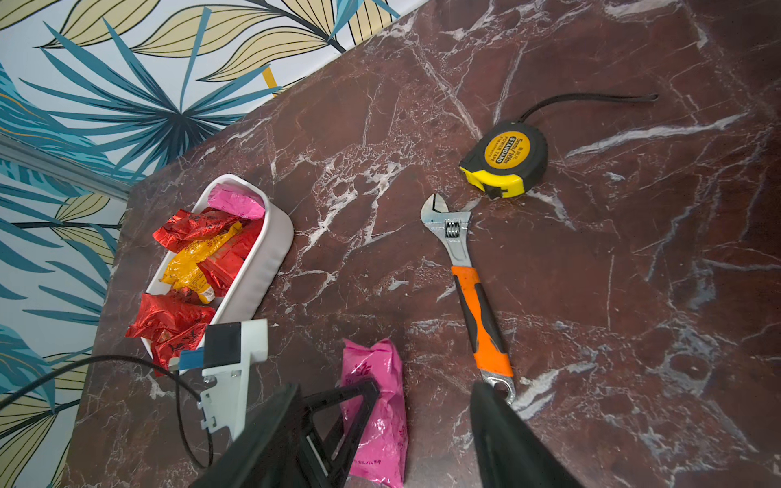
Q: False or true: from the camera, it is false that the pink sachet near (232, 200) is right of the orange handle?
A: true
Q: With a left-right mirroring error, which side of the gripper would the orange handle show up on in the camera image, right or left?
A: left
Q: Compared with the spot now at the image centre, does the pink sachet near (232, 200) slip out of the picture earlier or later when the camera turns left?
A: later
